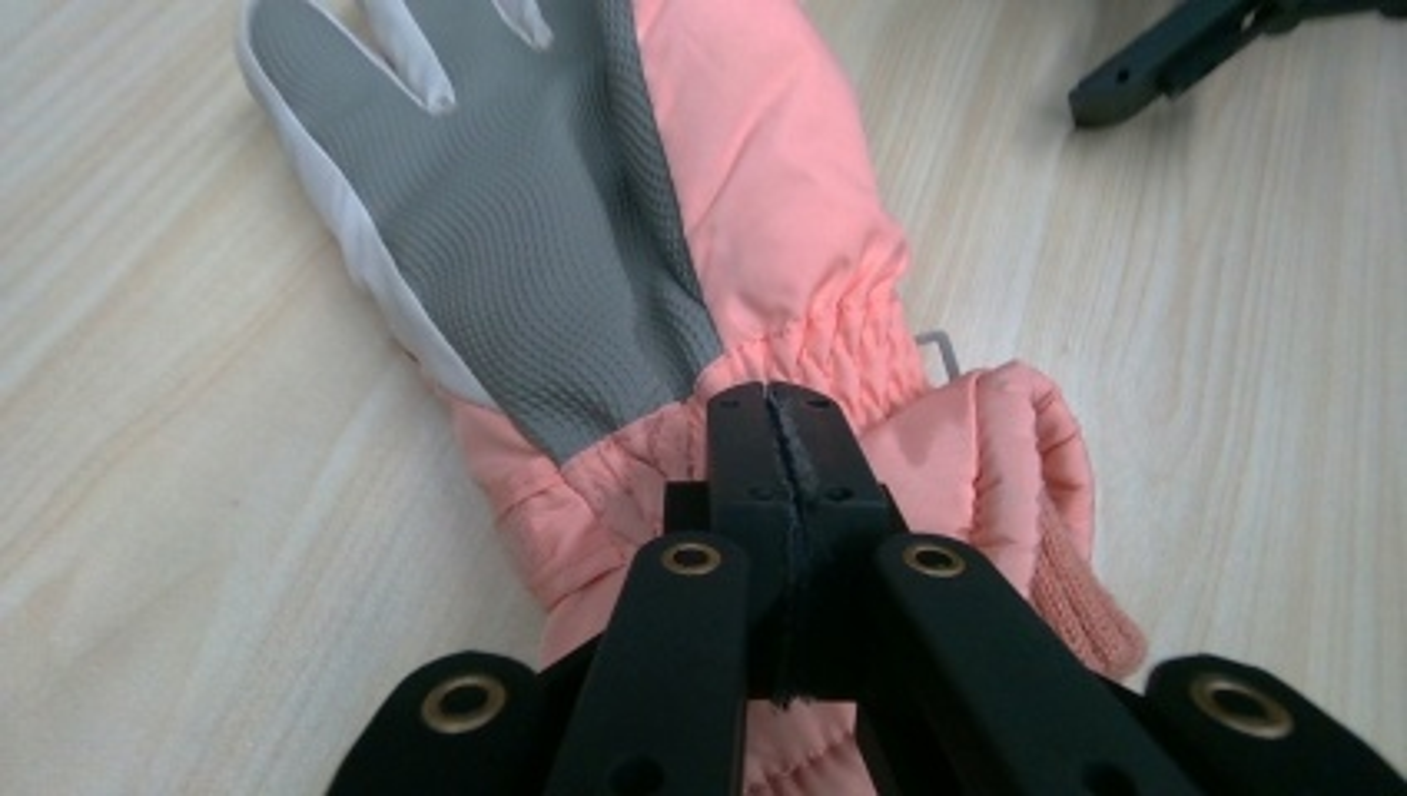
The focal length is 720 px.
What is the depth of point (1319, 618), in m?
0.15
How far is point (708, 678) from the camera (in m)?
0.06
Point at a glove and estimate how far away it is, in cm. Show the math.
Pixel: (582, 164)
Opposite edges: (467, 448), (896, 230)
Size in pixels = sqrt((896 - 467)^2 + (448 - 230)^2) = 481 px
Physical size: about 9.2 cm
Distance = focal length * physical size / size in pixels = 720 * 9.2 / 481 = 13.8 cm
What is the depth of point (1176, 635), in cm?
14.7
